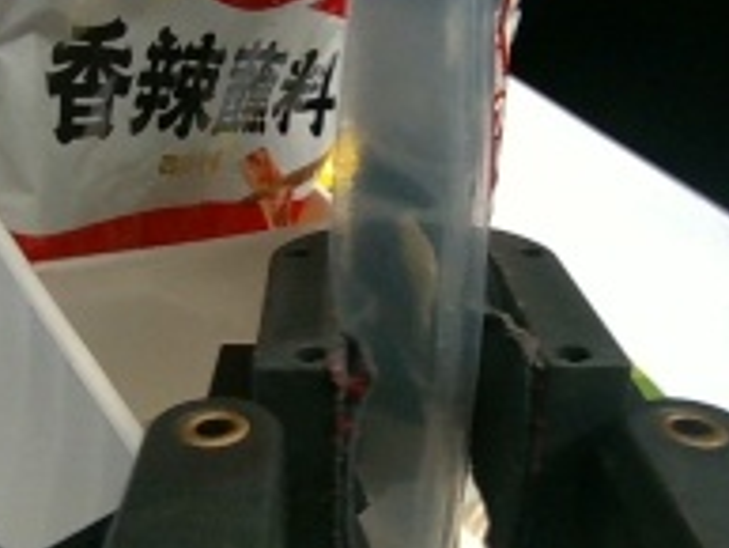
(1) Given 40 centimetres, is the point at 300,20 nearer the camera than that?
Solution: yep
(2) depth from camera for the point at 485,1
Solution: 7.6 centimetres
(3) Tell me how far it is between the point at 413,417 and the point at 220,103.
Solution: 13.4 centimetres
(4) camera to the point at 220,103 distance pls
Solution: 19.8 centimetres
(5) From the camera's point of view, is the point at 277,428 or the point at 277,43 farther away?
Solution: the point at 277,43
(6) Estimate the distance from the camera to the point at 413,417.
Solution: 8.3 centimetres
